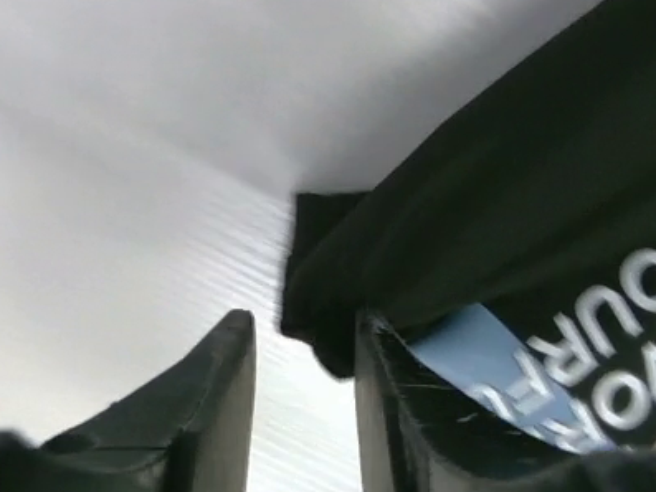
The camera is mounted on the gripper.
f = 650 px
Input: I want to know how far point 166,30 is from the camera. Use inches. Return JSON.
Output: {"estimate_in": 6.2}
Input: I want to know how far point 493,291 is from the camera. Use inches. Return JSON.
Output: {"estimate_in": 5.8}
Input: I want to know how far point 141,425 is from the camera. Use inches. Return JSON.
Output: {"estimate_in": 3.2}
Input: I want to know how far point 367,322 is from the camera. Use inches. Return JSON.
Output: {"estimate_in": 5.2}
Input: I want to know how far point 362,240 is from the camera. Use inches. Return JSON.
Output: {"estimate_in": 5.8}
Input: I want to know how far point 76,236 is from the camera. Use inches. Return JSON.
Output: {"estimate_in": 7.2}
